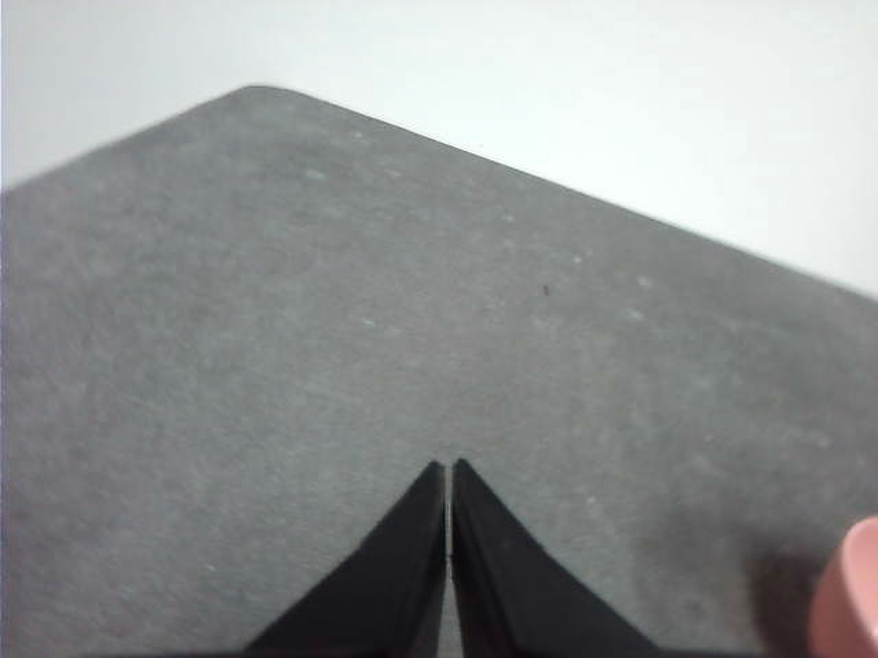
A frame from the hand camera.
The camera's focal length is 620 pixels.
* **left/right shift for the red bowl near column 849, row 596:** 149 millimeters right
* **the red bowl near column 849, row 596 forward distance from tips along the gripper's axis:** 79 millimeters
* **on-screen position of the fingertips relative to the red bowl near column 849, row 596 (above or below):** above
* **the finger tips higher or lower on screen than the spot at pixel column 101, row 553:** higher
